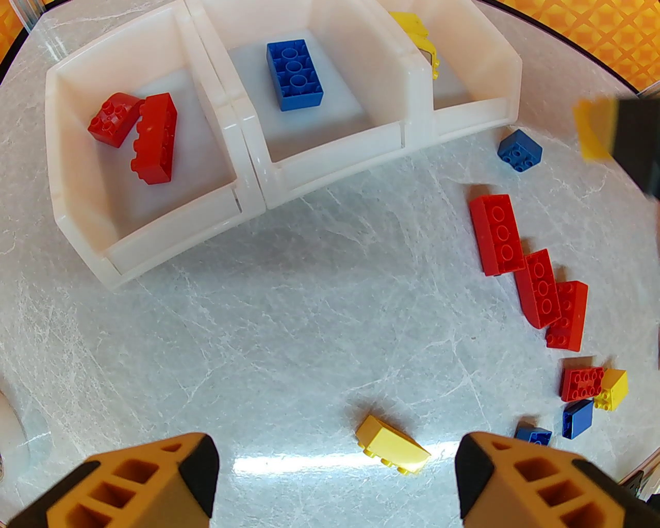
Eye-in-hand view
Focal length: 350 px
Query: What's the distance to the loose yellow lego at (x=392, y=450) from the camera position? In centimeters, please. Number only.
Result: 21.0
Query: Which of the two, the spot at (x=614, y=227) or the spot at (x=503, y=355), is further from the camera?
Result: spot at (x=614, y=227)
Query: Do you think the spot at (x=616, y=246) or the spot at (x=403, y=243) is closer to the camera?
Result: spot at (x=403, y=243)
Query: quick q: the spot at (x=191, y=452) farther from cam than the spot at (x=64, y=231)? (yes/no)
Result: no
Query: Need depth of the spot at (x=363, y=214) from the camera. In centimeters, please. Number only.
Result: 25.6
